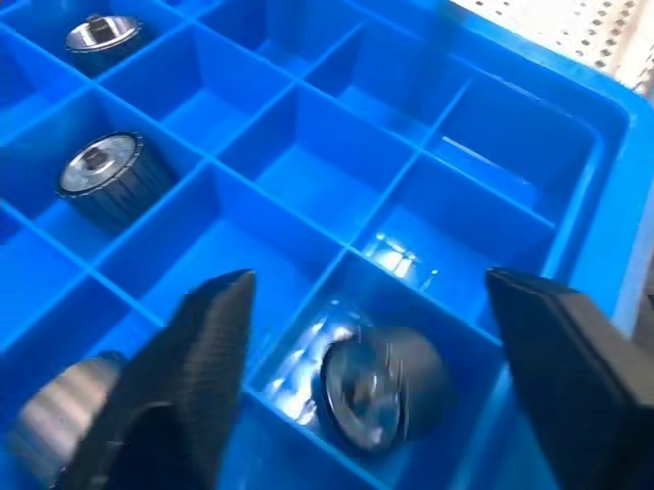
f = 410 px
1. Am I right that pixel 232,299 is closer to the camera than pixel 454,27, or not?
yes
2. Am I right that pixel 241,344 is closer to the camera than pixel 529,174, or not?
yes
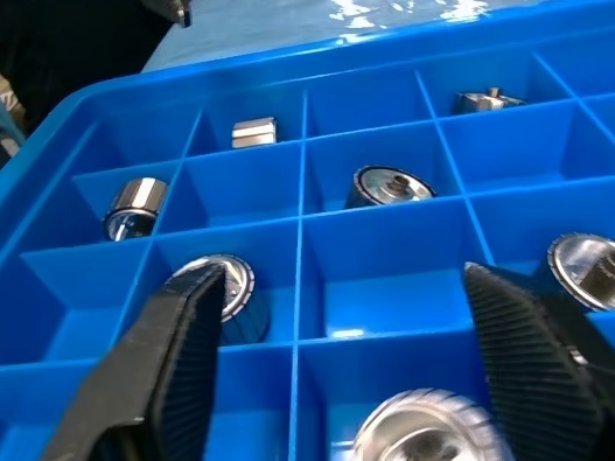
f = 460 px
3. Am I right that pixel 358,118 is closer to the camera than pixel 86,402, or not?
no
4. Am I right that pixel 433,305 is closer to the camera than pixel 221,146, or not?
yes
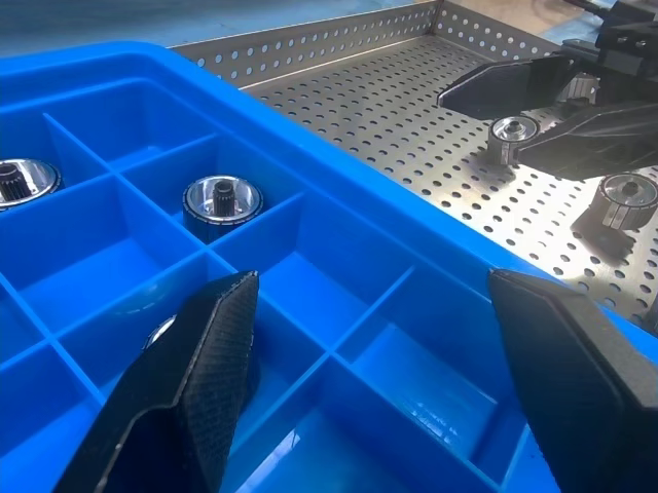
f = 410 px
5. Am I right that pixel 419,430 is closer to the camera than pixel 479,399, or not?
yes
6. Am I right that pixel 265,323 is closer to the camera than pixel 171,362, or not?
no
